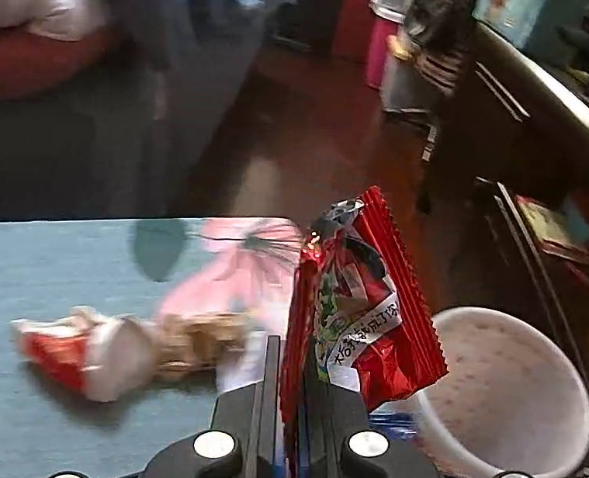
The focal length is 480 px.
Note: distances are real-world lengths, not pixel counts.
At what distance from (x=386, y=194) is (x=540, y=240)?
2.624 feet

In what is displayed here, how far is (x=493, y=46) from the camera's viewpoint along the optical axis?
1.056 m

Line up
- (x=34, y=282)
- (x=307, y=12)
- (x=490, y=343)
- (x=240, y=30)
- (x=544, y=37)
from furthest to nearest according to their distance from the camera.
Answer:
(x=307, y=12) → (x=240, y=30) → (x=544, y=37) → (x=490, y=343) → (x=34, y=282)

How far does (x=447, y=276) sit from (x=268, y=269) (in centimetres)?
87.3

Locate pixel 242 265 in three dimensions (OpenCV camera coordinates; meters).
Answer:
(-0.039, 0.020, 0.360)

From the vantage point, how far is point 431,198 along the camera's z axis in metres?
1.394

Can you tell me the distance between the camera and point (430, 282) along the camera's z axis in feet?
4.099

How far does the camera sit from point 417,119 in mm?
2021

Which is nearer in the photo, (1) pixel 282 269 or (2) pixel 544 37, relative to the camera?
(1) pixel 282 269

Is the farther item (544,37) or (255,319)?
(544,37)

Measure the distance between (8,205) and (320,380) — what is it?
58.6 centimetres

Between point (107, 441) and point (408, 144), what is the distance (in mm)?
1853

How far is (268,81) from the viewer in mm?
2124

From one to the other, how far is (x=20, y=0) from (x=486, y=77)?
105.6 centimetres

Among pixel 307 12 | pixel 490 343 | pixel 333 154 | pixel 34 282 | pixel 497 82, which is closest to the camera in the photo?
pixel 34 282

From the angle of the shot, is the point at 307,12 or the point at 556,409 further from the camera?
the point at 307,12

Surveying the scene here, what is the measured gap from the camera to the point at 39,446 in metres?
0.209

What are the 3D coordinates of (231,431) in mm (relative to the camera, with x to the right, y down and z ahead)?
(-12, 37, 86)

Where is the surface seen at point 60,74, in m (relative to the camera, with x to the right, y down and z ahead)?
(-0.262, -0.184, 0.464)

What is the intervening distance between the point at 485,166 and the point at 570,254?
325 mm

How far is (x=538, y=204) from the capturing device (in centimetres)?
88.6

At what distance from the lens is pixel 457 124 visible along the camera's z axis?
124.7cm

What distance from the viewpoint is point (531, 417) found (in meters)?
0.494
